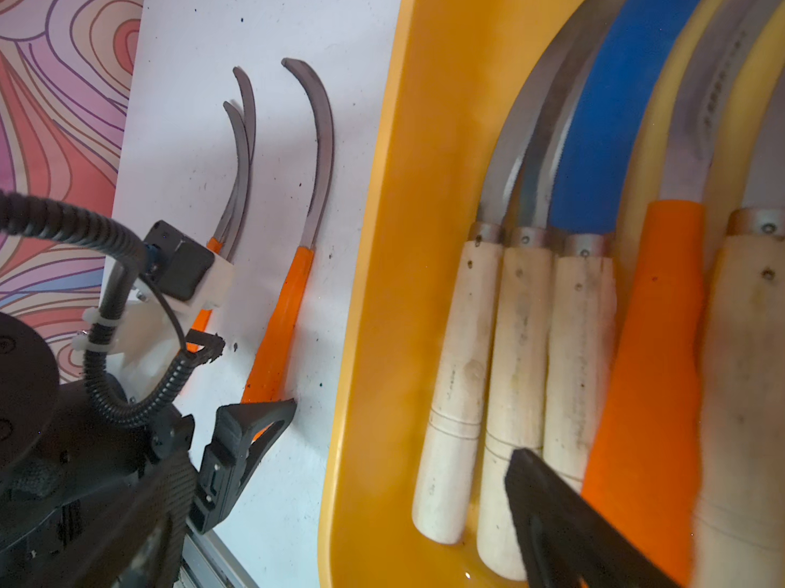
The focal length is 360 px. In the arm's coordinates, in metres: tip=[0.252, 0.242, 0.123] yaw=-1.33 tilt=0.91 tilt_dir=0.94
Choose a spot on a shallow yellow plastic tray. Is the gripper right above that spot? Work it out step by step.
Shallow yellow plastic tray: pixel (489, 0)
Going straight down, the gripper lands at: (482, 418)
Gap right in the picture ≈ 0.018 m
Gap up in the picture ≈ 0.189 m
Picture right, in the arm's axes = (cos(yaw), sin(yaw)) = (cos(-1.33), sin(-1.33)) = (0.238, -0.971)
Picture up, in the arm's axes = (-sin(yaw), cos(yaw)) = (0.971, 0.238)
Move = gap right · picture right + gap up · picture up = 0.018 · (0.238, -0.971) + 0.189 · (0.971, 0.238) = (0.188, 0.028) m
Goal = tip + move = (0.252, 0.242) + (0.188, 0.028) = (0.440, 0.270) m
Distance to move = √(0.188² + 0.028²) = 0.190 m
Lined up (within 0.02 m)? 0.190 ≥ 0.02, so no
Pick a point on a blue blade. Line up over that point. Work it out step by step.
Blue blade: pixel (658, 8)
Going straight down, the gripper lands at: (482, 418)
Gap right in the picture ≈ 0.079 m
Gap up in the picture ≈ 0.156 m
Picture right, in the arm's axes = (cos(yaw), sin(yaw)) = (cos(-1.33), sin(-1.33)) = (0.238, -0.971)
Picture up, in the arm's axes = (-sin(yaw), cos(yaw)) = (0.971, 0.238)
Move = gap right · picture right + gap up · picture up = 0.079 · (0.238, -0.971) + 0.156 · (0.971, 0.238) = (0.170, -0.040) m
Goal = tip + move = (0.252, 0.242) + (0.170, -0.040) = (0.422, 0.202) m
Distance to move = √(0.170² + (-0.040)²) = 0.175 m
Lined up before moving (within 0.02 m)? 0.175 ≥ 0.02, so no
